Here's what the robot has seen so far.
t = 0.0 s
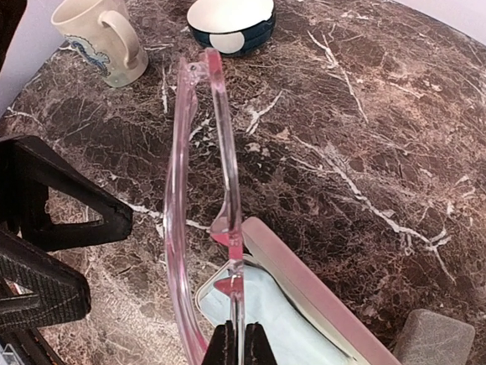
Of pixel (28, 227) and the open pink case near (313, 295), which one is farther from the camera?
The open pink case near (313, 295)

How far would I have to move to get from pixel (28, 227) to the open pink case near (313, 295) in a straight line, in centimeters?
17 cm

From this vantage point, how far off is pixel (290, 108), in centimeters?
32 cm

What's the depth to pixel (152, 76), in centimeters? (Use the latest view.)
37 cm

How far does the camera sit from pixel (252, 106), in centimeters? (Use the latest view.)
33 cm

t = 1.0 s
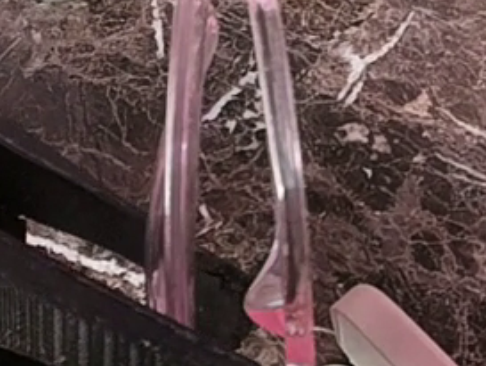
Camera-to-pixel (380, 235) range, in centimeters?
27 cm

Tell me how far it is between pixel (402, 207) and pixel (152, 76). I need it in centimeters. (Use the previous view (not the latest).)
36 cm

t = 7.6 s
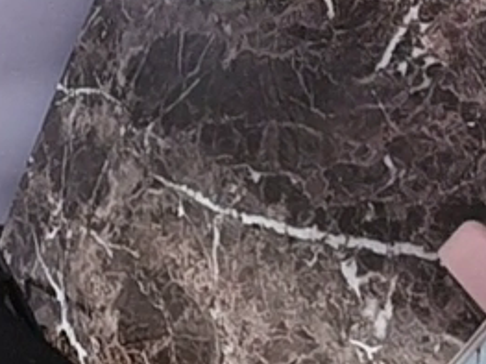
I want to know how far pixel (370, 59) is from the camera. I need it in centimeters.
32 cm

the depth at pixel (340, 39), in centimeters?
34 cm

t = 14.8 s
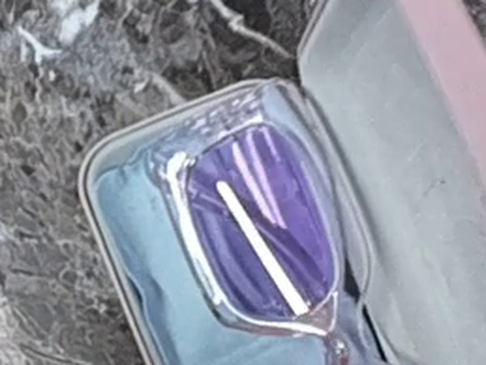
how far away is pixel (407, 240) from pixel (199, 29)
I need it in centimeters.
9 cm

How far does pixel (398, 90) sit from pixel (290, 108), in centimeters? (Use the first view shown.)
14 cm

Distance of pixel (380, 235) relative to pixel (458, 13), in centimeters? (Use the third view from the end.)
14 cm

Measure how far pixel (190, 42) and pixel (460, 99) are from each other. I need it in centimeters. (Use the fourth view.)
11 cm

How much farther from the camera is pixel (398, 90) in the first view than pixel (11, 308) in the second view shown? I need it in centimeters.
24 cm

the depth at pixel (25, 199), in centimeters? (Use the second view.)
13 cm

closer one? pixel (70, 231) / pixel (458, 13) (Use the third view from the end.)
Pixel (70, 231)

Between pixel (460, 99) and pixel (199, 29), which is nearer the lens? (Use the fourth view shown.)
Pixel (460, 99)

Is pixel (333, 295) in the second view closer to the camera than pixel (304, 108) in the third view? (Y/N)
Y

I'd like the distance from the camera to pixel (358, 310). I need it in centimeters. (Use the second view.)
18 cm

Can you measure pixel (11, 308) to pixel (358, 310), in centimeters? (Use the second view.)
13 cm

